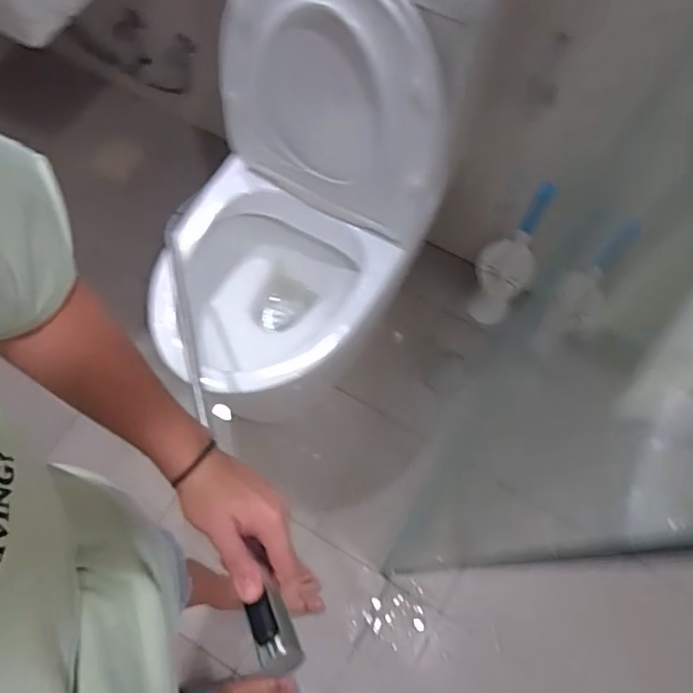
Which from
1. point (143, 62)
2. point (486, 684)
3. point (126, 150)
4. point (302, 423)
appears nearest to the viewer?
point (486, 684)

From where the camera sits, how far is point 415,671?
121.3 cm

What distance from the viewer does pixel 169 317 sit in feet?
3.370

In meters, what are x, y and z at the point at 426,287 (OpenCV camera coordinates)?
(0.201, -0.148, 1.507)

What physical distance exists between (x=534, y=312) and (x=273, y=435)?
66.3 centimetres

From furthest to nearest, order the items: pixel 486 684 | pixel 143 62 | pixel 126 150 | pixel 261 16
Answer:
1. pixel 126 150
2. pixel 143 62
3. pixel 486 684
4. pixel 261 16

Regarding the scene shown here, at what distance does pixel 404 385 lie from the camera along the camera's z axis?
4.954 ft

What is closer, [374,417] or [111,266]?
[374,417]

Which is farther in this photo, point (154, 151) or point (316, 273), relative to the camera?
point (154, 151)

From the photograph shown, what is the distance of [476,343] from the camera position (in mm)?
1466

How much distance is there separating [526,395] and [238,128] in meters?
0.865

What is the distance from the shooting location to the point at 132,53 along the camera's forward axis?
1.516 meters

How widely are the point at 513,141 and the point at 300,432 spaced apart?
0.762 metres

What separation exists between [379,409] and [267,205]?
0.611m

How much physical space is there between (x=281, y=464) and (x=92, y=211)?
2.856 ft

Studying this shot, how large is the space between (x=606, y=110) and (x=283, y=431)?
0.907 metres

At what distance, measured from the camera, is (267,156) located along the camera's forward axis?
1.016 metres

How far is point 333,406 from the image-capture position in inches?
55.49

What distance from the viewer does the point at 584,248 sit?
1171mm

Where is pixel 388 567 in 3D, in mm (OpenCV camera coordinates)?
(90, 471, 1281)

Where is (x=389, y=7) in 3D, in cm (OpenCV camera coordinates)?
(5.4, -42.6, 75.6)

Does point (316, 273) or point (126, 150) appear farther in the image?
point (126, 150)

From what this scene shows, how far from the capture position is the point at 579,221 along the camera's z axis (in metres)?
1.147
